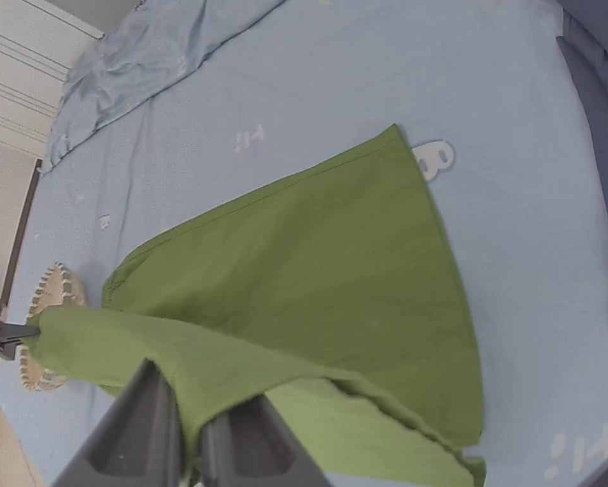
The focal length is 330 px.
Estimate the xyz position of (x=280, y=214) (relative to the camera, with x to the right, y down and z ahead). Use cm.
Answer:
(-2.4, -3.0, 35.7)

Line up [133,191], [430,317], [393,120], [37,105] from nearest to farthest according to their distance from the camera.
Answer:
[430,317]
[393,120]
[133,191]
[37,105]

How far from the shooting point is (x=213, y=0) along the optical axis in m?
0.471

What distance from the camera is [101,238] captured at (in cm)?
59.6

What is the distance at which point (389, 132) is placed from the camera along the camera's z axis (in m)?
0.314

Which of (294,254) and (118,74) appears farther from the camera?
(118,74)

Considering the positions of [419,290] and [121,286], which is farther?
[121,286]

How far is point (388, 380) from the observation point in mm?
268

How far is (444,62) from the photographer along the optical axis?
11.67 inches

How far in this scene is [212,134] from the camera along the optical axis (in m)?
0.468

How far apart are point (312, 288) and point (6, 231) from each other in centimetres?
331.3

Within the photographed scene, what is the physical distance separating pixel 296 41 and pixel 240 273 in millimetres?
316

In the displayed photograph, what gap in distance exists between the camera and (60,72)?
3.683ft

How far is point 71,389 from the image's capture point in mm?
532

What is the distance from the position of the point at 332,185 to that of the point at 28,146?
8.165 ft

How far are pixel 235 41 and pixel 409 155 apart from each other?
1.248 feet

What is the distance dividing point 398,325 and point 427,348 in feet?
0.094

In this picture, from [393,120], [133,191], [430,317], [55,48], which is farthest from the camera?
[55,48]

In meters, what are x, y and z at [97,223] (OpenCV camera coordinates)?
(-0.442, -0.032, 0.625)

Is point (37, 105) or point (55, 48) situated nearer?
point (55, 48)

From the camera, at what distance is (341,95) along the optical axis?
0.357 metres

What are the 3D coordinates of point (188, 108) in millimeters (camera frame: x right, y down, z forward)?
(-193, -236, 525)

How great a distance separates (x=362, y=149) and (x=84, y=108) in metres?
0.844
